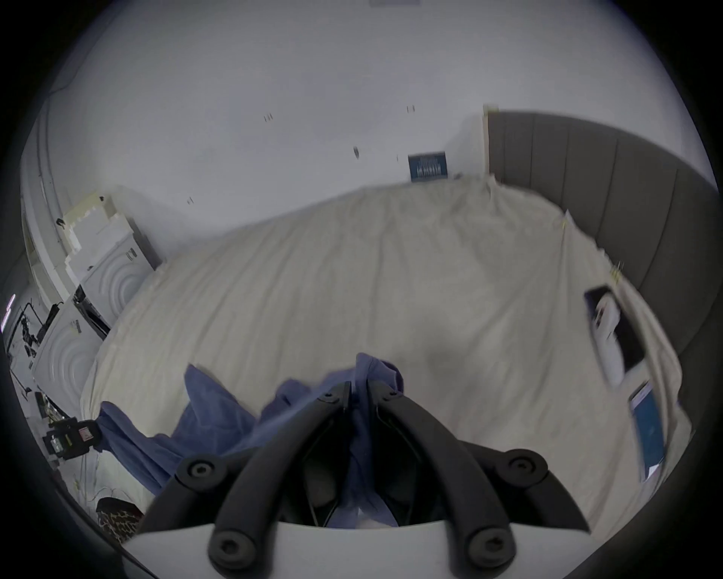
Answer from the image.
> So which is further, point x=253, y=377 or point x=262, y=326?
Point x=262, y=326.
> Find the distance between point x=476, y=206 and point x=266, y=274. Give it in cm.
60.8 centimetres.
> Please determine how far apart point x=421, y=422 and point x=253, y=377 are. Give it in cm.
31.9 centimetres.
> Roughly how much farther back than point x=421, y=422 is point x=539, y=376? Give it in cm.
13.2 centimetres.
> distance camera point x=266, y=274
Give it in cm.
51.4 centimetres.
